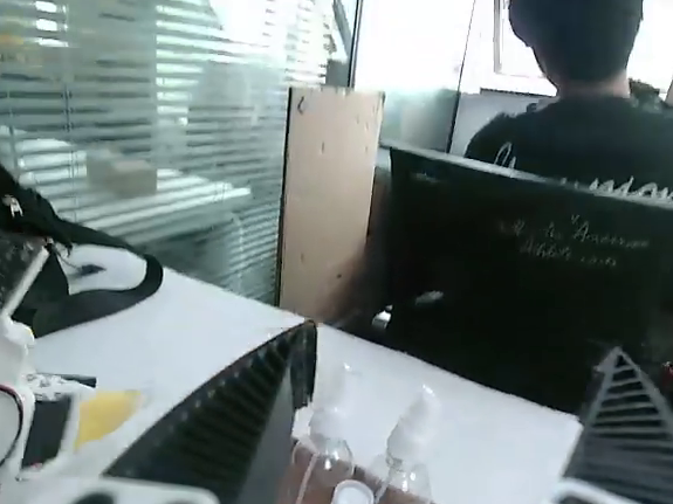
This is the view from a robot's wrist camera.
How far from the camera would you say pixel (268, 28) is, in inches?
Somewhere near 46.9 in.

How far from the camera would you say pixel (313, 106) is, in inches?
Somewhere near 50.2 in.

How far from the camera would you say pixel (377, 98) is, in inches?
Somewhere near 59.8 in.

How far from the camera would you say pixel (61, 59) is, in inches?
Somewhere near 33.5 in.

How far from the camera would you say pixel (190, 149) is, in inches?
Somewhere near 43.5 in.

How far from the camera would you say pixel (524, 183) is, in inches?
Somewhere near 24.9 in.

